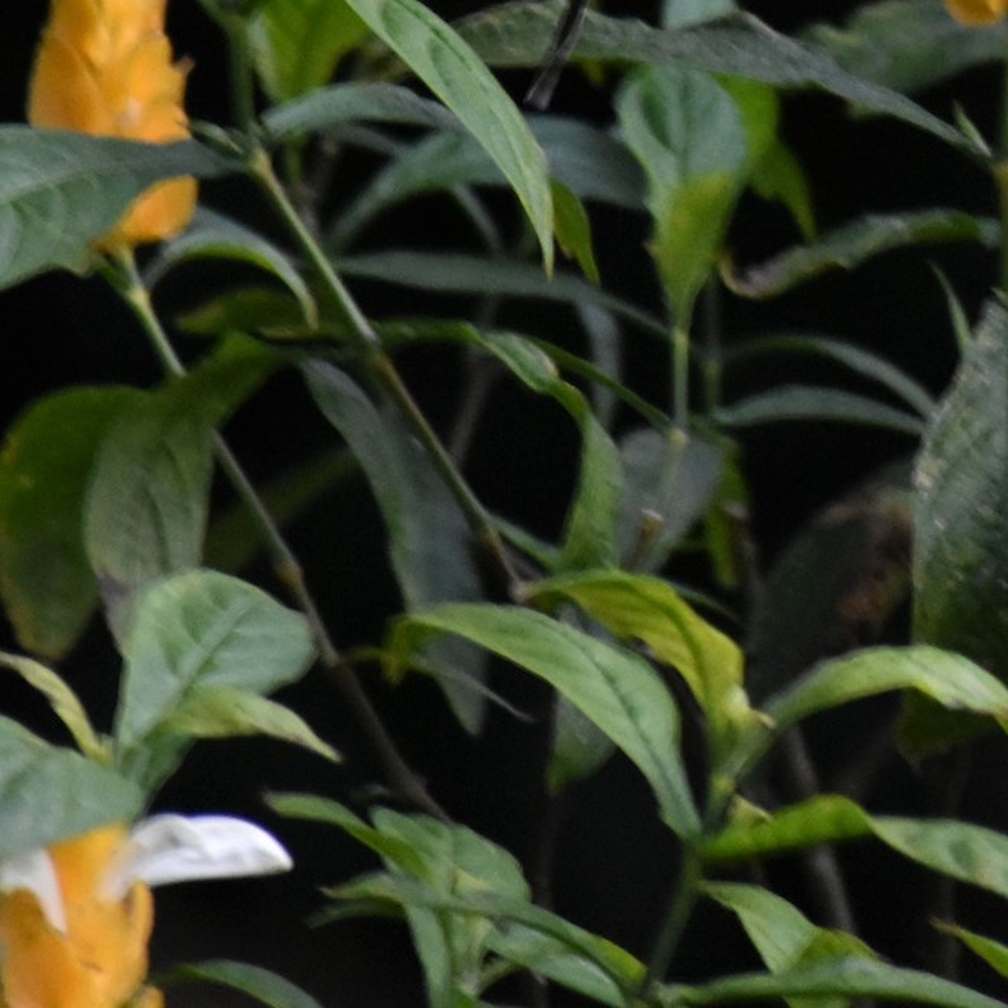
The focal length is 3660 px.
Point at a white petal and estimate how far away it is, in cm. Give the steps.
Position in the image: (195, 852)
Edges: (113, 861), (282, 843)
Size in the image = sqrt((282 - 113)**2 + (861 - 843)**2) = 170 px
True size ~ 3.2 cm
Depth = focal length * true size / size in the image = 3660 * 3.2 / 170 = 68.9 cm
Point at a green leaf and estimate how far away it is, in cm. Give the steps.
Position in the image: (696, 52)
Edges: (461, 23), (964, 136)
Size in the image = sqrt((964 - 461)**2 + (136 - 23)**2) = 516 px
True size ~ 11.5 cm
Depth = focal length * true size / size in the image = 3660 * 11.5 / 516 = 81.6 cm
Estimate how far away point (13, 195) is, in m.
0.777
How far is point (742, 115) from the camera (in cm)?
96.6
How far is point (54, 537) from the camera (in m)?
0.914
